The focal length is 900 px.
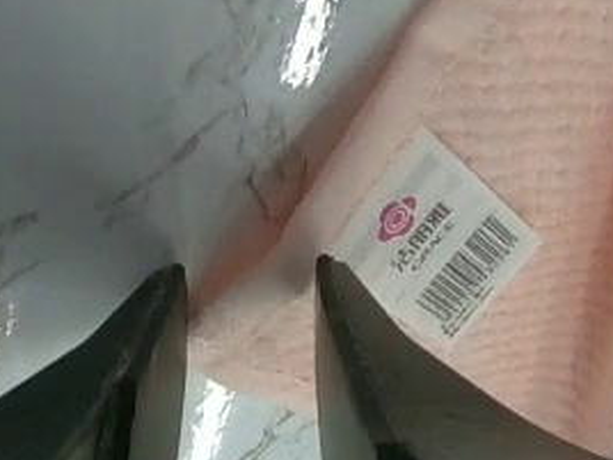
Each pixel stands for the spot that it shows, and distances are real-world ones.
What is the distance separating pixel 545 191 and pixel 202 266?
7.1cm

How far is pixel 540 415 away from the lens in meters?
0.225

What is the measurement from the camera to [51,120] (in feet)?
0.397

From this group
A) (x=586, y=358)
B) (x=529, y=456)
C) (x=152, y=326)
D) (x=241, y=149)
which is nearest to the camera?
(x=529, y=456)

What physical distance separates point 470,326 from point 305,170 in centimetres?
6.1

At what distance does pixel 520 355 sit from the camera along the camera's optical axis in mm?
207

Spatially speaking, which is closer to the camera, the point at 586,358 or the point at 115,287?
the point at 115,287

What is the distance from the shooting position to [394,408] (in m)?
0.091

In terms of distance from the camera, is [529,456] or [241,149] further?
[241,149]

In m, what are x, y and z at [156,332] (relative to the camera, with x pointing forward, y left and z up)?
(0.114, 0.019, -0.013)

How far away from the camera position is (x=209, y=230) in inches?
5.83

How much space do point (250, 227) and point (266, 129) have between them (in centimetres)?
1.9

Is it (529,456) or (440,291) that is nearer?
(529,456)

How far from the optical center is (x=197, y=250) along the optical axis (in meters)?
0.149

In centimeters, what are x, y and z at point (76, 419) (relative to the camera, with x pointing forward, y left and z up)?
(8.5, 2.2, -1.8)

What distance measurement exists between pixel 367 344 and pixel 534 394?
121mm

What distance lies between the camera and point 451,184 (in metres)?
0.166

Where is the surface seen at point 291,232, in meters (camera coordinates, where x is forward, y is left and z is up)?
(0.155, 0.003, 0.000)

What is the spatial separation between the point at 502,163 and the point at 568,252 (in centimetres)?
3.5

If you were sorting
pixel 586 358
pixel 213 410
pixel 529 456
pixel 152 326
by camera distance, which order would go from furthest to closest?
pixel 586 358
pixel 213 410
pixel 152 326
pixel 529 456

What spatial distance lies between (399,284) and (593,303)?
55 millimetres

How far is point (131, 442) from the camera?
0.287 ft

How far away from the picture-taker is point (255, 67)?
134mm
